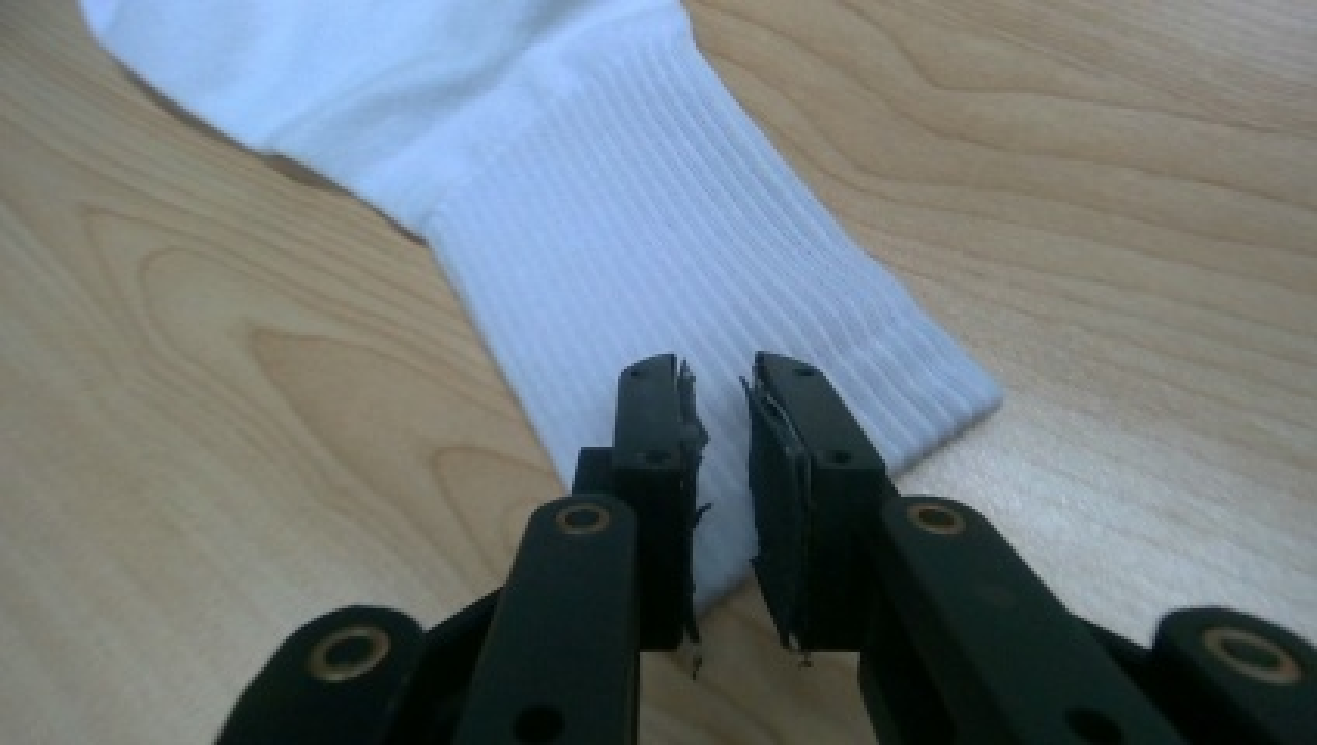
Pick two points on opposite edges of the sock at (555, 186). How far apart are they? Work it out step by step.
Real span: about 7.5 cm
Endpoints: (458, 290), (690, 44)
Span in pixels = sqrt((690 - 458)^2 + (290 - 44)^2) = 338 px
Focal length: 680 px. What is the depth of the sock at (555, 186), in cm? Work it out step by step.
Depth = focal length * real span / span in pixels = 680 * 7.5 / 338 = 15.1 cm
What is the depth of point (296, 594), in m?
0.134
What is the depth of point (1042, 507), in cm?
11.4
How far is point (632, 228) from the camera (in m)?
0.132
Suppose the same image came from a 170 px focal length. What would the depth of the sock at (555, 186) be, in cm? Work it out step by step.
Depth = focal length * real span / span in pixels = 170 * 7.5 / 338 = 3.8 cm
